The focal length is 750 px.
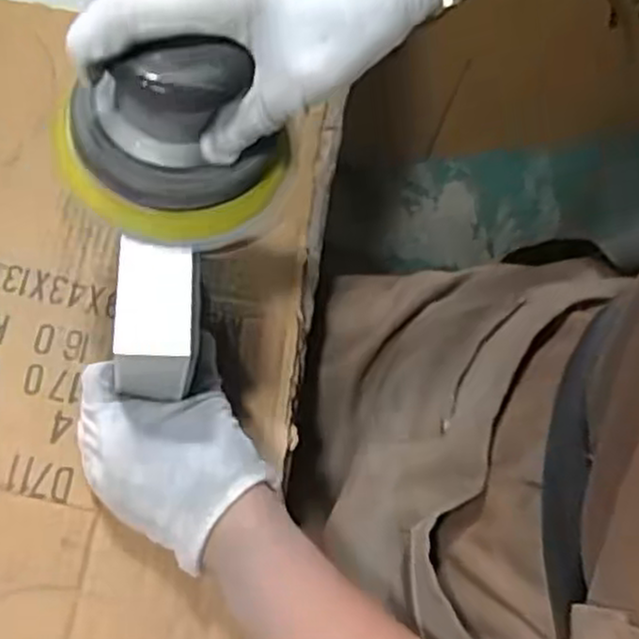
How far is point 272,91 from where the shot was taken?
283mm

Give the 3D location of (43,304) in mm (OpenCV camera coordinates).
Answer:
(-171, -9, 441)

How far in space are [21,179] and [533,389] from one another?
334 millimetres

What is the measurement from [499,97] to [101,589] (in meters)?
1.259

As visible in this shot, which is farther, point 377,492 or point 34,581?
point 377,492

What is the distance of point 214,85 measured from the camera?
0.280 m

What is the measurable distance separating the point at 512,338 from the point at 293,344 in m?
0.129

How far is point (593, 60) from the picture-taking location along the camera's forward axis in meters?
1.436

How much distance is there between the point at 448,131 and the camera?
1.496 metres

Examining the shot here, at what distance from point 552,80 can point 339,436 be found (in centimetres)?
111.4

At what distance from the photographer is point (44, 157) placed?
0.479 m

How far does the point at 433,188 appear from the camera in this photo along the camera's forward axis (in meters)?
1.446

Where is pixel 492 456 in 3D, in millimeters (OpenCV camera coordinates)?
(77, 63, 381)

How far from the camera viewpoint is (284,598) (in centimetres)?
33.4

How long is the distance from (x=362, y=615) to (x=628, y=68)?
136.5 cm

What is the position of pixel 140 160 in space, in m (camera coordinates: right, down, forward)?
(-0.079, -0.070, 0.317)

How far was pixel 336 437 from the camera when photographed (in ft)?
1.767

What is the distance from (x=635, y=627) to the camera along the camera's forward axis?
0.217m

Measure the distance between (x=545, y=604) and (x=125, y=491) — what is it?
7.59 inches
